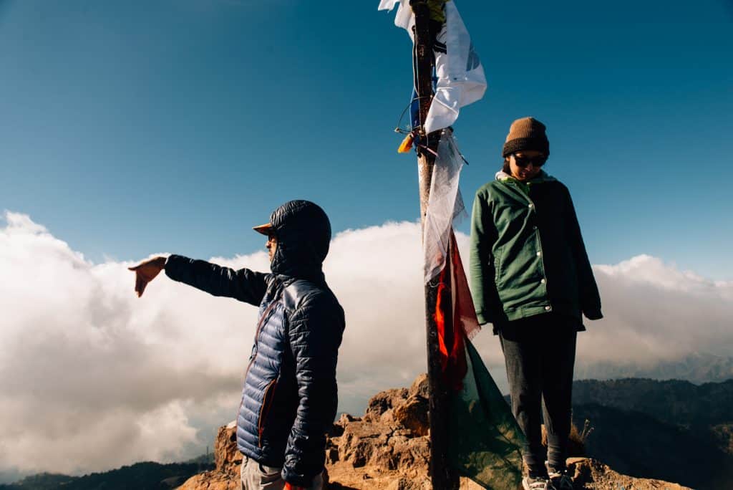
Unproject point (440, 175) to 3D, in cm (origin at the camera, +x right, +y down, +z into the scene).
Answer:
(68, -64, 388)

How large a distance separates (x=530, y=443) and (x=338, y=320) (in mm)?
1910

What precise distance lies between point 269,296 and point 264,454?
966mm

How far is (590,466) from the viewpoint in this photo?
4887 millimetres

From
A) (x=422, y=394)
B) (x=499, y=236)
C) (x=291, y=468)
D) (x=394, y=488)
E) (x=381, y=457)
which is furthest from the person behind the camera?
(x=422, y=394)

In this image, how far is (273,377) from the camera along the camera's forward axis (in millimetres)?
2439

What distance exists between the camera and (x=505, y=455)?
3.33 meters

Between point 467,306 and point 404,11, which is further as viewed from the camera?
point 404,11

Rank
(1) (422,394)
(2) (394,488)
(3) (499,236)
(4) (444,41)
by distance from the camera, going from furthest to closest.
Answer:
1. (1) (422,394)
2. (2) (394,488)
3. (4) (444,41)
4. (3) (499,236)

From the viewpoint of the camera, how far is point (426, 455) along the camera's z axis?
6.50 meters

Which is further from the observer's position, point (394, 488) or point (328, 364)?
point (394, 488)

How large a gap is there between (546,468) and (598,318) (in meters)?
1.27

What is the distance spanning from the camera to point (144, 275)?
3.42m

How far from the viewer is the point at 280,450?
2408mm

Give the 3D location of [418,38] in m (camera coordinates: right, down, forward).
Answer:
(0.51, -2.05, 4.16)

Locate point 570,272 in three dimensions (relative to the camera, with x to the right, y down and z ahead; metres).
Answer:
(1.56, 0.21, 3.22)

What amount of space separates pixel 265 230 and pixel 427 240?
58.7 inches

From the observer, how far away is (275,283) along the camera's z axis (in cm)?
280

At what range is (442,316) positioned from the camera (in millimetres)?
3613

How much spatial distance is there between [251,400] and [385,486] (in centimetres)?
452

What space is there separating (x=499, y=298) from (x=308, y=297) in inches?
64.9

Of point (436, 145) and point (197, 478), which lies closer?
point (436, 145)

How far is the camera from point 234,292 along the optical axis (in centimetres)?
332
